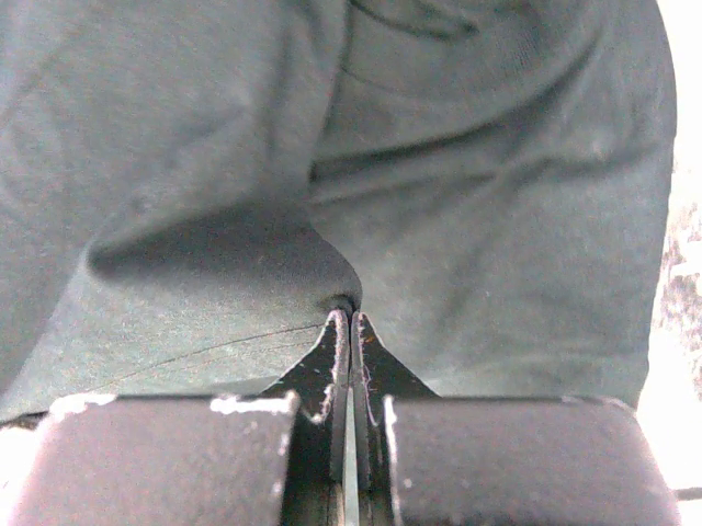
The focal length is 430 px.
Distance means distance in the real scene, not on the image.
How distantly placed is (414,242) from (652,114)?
4.10 inches

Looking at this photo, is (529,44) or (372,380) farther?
(529,44)

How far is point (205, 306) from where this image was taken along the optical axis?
19.0 cm

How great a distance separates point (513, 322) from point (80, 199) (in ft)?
0.736

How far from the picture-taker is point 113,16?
179mm

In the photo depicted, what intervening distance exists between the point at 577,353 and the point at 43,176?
10.97 inches

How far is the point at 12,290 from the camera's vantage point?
22.6 centimetres

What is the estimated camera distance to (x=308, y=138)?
189mm

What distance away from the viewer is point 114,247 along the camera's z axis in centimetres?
19.7

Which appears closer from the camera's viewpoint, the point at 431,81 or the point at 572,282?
the point at 431,81

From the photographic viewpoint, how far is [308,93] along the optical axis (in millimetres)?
179

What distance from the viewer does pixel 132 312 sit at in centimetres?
19.5

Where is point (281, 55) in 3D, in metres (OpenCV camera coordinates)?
(-0.030, -0.086, 0.172)

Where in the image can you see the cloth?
(349, 301)

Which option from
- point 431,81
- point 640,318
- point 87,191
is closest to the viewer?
point 431,81

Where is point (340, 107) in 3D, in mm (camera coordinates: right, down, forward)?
(-6, -68, 183)

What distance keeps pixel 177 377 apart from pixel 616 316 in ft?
0.685

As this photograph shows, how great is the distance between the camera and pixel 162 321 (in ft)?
0.639
